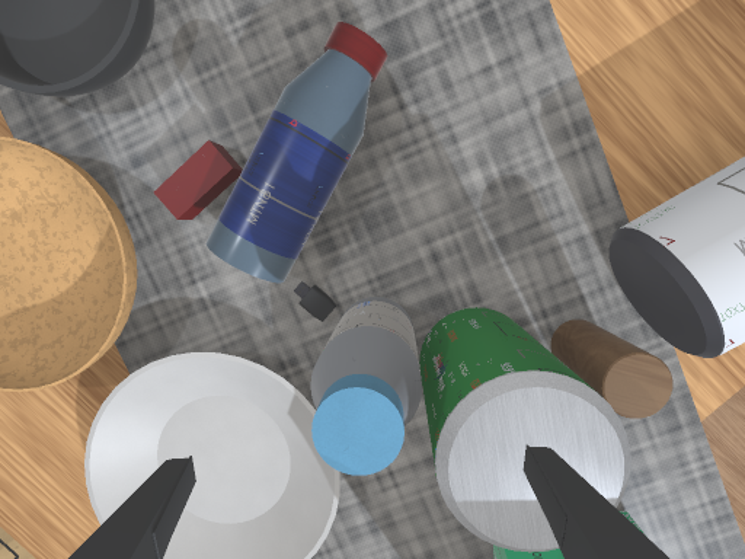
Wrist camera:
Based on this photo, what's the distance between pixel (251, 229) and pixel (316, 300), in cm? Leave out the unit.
6.2
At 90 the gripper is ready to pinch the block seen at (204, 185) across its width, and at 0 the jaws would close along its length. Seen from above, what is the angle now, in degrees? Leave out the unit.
40
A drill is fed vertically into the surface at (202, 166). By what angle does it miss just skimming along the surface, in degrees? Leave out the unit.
90
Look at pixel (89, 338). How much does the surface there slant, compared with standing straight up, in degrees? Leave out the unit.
58
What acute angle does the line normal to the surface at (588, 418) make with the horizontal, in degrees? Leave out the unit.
90
